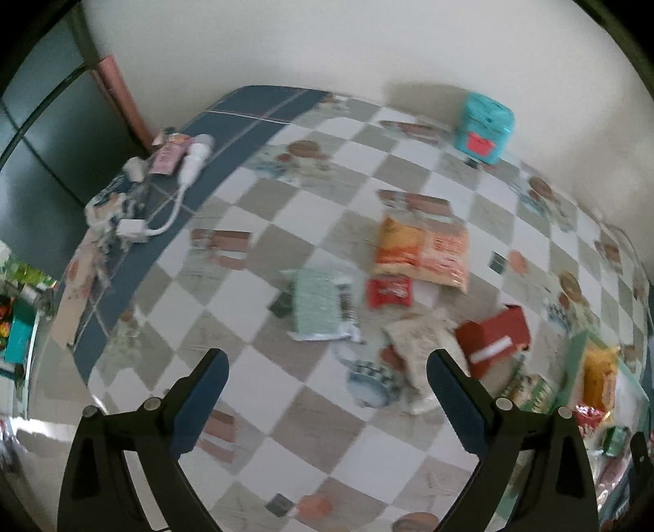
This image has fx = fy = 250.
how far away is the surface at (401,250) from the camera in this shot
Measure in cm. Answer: 22.1 cm.
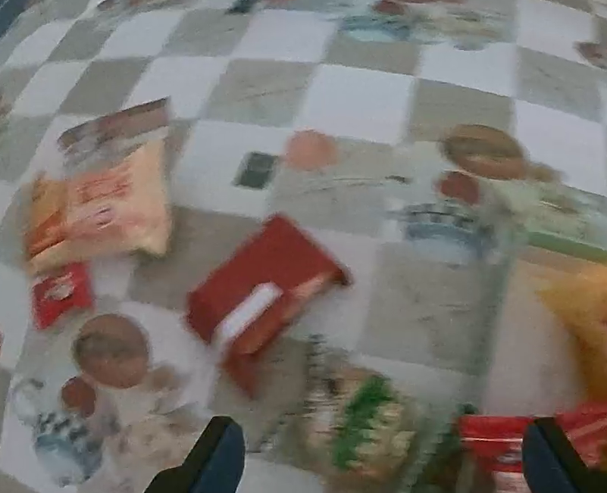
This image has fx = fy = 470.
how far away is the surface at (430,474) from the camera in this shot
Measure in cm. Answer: 19.0 cm.
